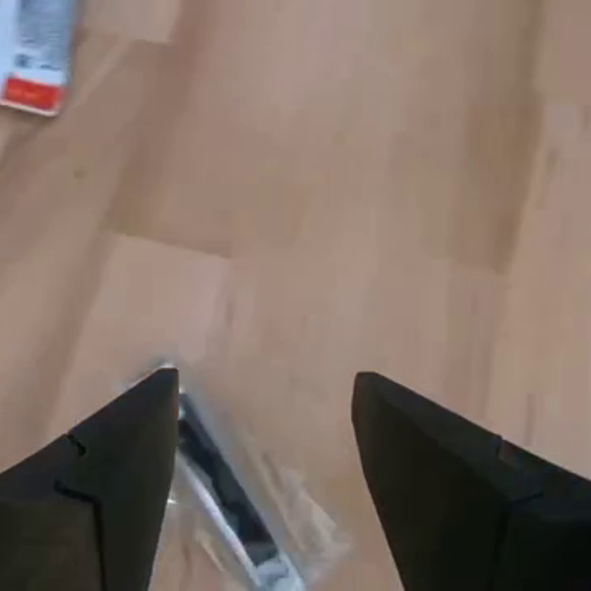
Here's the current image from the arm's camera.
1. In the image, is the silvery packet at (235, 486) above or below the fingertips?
below
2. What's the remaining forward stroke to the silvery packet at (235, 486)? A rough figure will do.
3 centimetres
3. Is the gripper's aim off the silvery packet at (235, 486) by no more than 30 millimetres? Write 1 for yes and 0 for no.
0
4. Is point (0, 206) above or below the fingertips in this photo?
above
